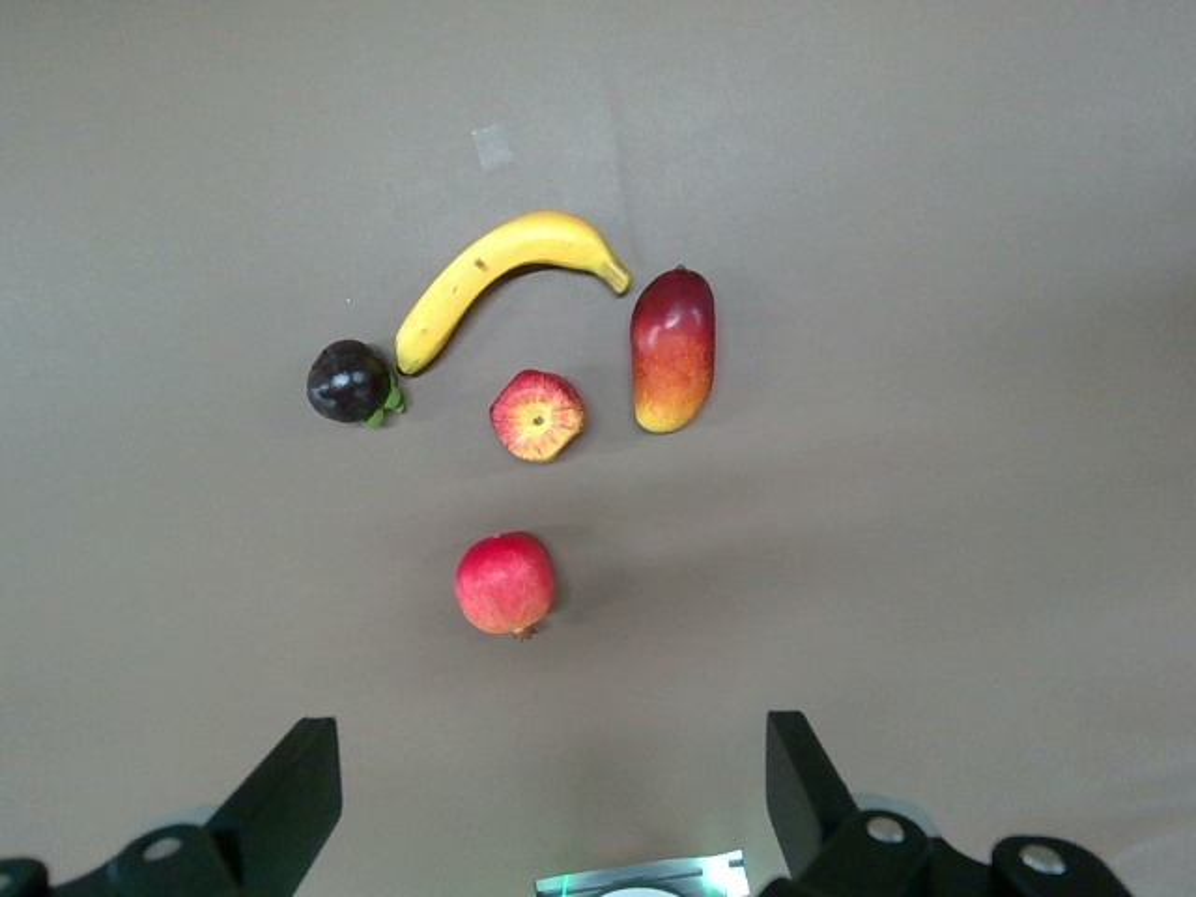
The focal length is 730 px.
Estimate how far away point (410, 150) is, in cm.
54.9
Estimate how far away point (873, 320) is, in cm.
56.9
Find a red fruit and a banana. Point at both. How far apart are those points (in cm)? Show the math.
Red fruit: at (505, 574), depth ~ 55.2 cm
Banana: at (537, 238), depth ~ 52.2 cm
Offset across the image ~ 24.9 cm
Depth offset = 55.2 - 52.2 = 3.0 cm
Straight-line distance = sqrt(offset across the image**2 + depth offset**2) = sqrt(24.9**2 + 3.0**2) = 25.1 cm
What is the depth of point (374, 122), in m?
0.545
